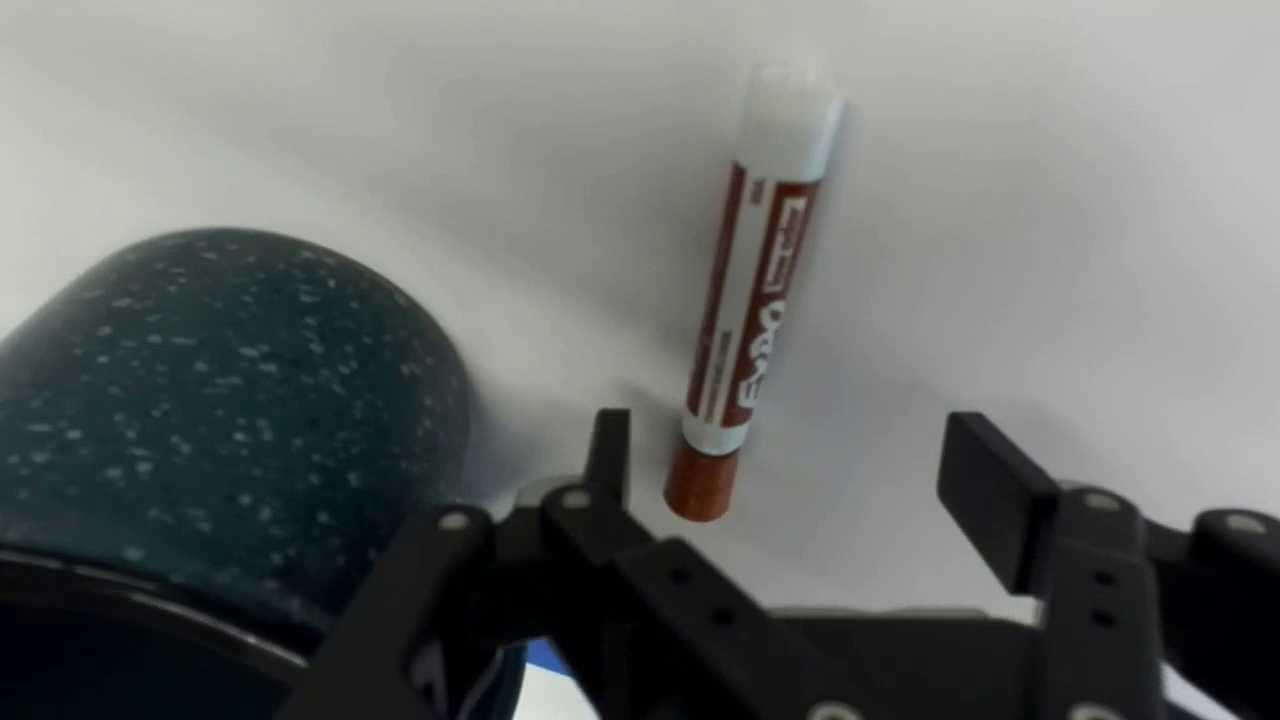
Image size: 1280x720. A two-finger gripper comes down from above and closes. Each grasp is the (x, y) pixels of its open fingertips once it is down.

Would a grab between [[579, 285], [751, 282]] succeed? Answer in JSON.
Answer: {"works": false, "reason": "finger_hits_object"}

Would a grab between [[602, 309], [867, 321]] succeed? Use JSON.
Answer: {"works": true}

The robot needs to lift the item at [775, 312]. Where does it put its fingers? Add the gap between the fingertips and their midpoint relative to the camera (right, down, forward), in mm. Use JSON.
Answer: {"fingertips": [[653, 319], [813, 336]], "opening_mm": 39, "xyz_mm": [22, -9, 177]}

